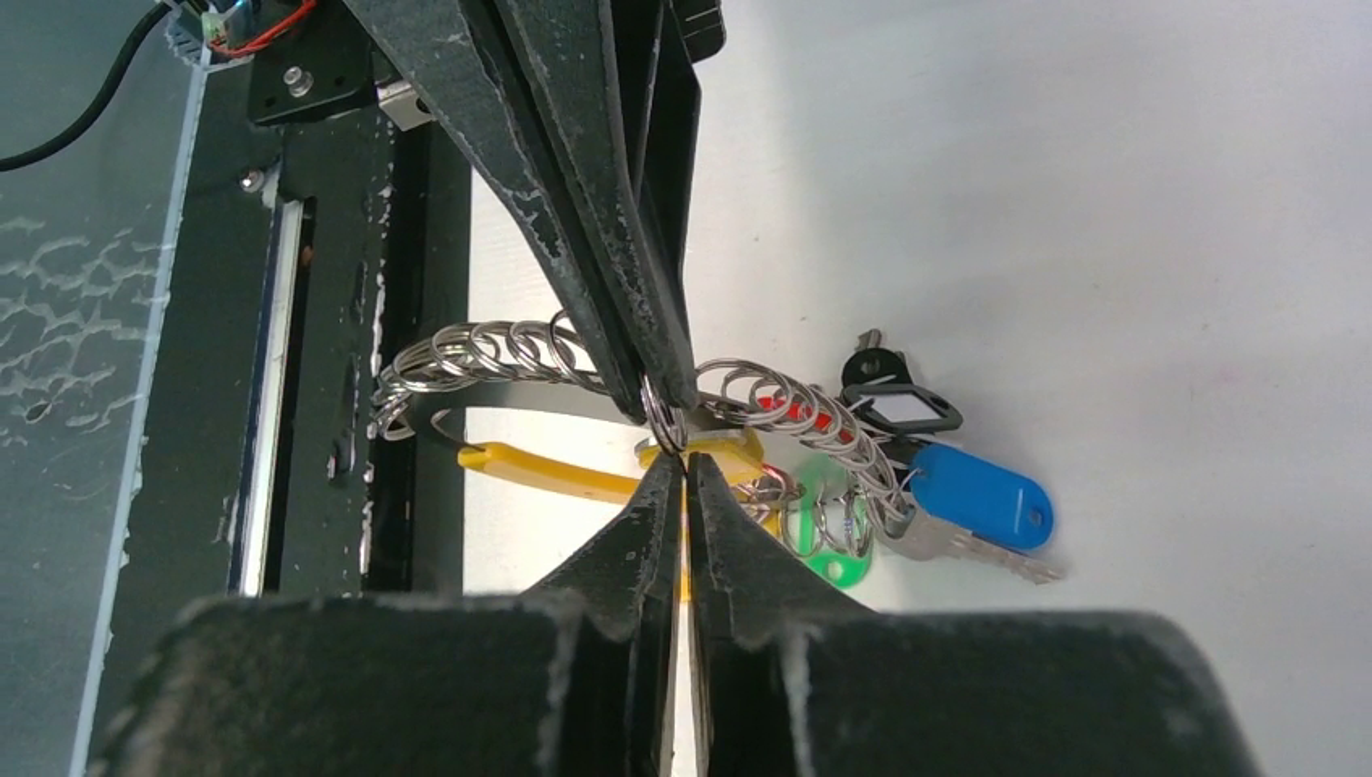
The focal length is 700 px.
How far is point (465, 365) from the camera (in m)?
0.153
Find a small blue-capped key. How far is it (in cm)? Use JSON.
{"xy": [984, 497], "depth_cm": 20.2}
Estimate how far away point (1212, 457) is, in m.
0.205
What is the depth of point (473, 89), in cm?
10.4
